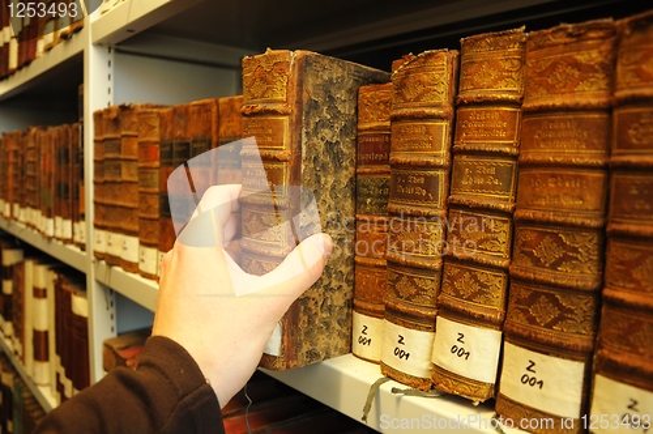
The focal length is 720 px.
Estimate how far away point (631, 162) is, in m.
0.358
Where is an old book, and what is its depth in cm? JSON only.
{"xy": [479, 215], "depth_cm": 41.7}
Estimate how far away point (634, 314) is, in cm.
36.1
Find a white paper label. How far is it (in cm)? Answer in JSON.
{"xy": [542, 381], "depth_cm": 39.4}
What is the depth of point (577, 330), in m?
0.383
